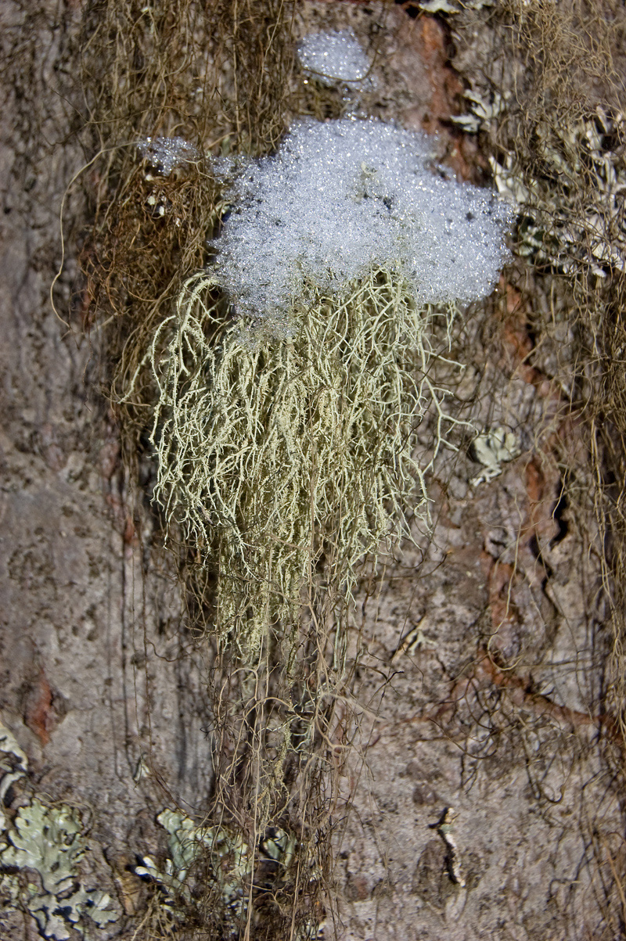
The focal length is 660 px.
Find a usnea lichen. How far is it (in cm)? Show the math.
Pixel: (315, 364)
Edges: (228, 635), (390, 127)
Size in the image = sqrt((390 - 228)**2 + (635 - 127)**2) = 533 px
True size ~ 9.3 cm
Distance from the camera = focal length * true size / size in the image = 660 * 9.3 / 533 = 11.5 cm
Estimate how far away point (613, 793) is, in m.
0.137
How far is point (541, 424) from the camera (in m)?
0.129
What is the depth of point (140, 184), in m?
0.117
